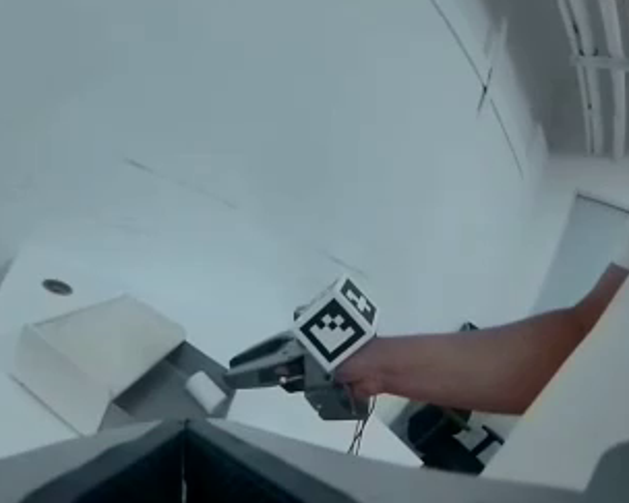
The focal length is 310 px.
**Question:** If I'm looking through this camera, how far away is the box located at [162, 394] (millimetres)?
**Answer:** 391 millimeters

**Question:** How big is the depth gap between pixel [458, 208] and pixel [298, 116] (millimetres)?
**Answer:** 673 millimeters

**Question:** What is the distance between the camera and pixel [170, 133] (millimetres)?
**Answer:** 645 millimeters

**Question:** Which of pixel [214, 141] and pixel [410, 342] is the camera farther from?
**Answer:** pixel [214, 141]

